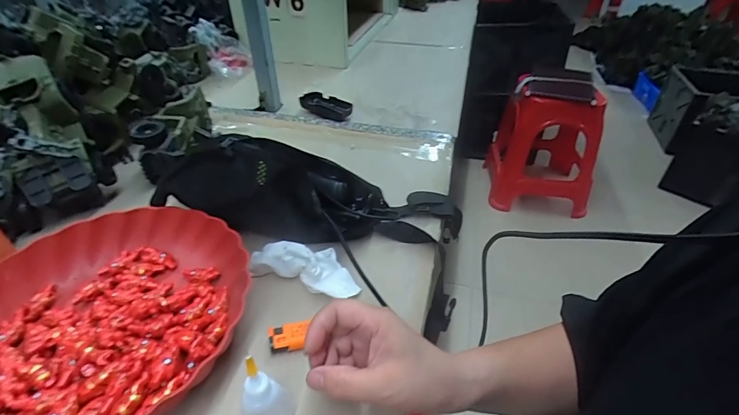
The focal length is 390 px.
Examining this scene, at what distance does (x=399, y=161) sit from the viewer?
0.639 metres

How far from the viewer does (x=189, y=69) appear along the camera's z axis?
2.883ft

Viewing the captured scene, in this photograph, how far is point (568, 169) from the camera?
1969 mm

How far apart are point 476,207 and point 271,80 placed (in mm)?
1213

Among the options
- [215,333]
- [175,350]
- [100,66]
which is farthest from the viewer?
[100,66]

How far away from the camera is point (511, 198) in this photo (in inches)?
66.27

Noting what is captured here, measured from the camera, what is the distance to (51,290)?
15.18 inches

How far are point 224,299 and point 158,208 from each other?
14.3cm

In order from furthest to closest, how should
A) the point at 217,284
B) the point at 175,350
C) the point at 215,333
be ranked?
1. the point at 217,284
2. the point at 215,333
3. the point at 175,350

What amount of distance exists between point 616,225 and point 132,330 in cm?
189.9

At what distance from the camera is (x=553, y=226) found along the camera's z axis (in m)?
1.661

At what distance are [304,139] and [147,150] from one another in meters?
0.239

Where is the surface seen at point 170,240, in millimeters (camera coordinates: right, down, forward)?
(-224, 37, 441)

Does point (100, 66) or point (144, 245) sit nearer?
point (144, 245)

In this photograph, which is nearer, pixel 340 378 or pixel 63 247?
pixel 340 378

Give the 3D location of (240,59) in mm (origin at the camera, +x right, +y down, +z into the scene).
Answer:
(-334, -384, 1017)

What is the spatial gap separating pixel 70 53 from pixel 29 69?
7.3cm

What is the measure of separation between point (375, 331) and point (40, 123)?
1.662 feet

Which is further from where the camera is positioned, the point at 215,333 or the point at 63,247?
the point at 63,247

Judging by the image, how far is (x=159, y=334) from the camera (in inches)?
13.72

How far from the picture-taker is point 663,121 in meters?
2.361

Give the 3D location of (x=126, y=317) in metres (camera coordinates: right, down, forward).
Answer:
(-0.221, 0.100, 0.357)

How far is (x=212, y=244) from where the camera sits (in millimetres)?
415
